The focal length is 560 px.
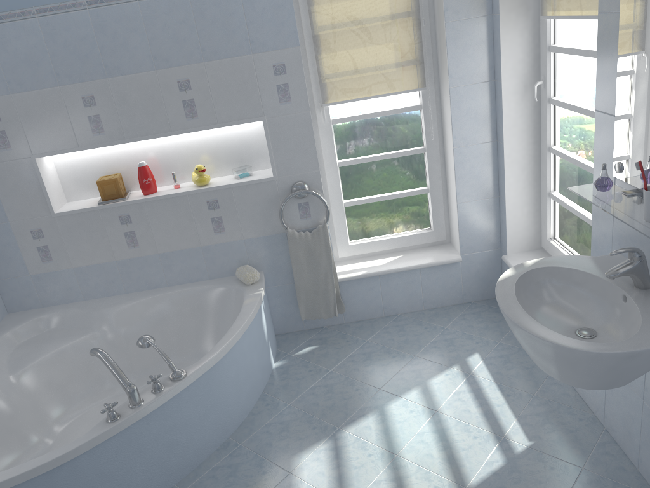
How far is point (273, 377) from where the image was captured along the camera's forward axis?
123 inches

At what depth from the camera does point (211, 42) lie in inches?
113

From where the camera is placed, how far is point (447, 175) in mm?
3391

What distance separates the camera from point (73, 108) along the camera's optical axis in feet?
9.70

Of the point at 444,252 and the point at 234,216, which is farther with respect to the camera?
the point at 444,252

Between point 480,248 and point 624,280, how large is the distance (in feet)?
5.07

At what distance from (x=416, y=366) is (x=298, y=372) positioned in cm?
66

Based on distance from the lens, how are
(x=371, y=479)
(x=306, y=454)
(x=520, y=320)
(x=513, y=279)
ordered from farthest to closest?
(x=306, y=454) → (x=371, y=479) → (x=513, y=279) → (x=520, y=320)

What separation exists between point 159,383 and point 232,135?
1505mm

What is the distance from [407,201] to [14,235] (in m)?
2.30

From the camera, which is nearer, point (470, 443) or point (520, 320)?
point (520, 320)

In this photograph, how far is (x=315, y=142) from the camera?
3.11 meters

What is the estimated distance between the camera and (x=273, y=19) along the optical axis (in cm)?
286

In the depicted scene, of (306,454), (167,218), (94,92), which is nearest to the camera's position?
(306,454)

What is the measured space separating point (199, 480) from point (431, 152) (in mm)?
2172

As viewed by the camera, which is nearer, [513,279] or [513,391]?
[513,279]

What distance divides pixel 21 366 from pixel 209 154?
1.52 meters

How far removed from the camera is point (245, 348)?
2.84 metres

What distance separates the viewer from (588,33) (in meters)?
2.42

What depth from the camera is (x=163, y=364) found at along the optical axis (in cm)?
326

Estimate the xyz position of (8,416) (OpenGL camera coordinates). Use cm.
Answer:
(-154, -84, -275)

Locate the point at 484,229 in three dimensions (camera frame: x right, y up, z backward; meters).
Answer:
(0.95, 0.09, -3.37)

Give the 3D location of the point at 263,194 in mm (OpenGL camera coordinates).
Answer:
(-348, 283, -3198)
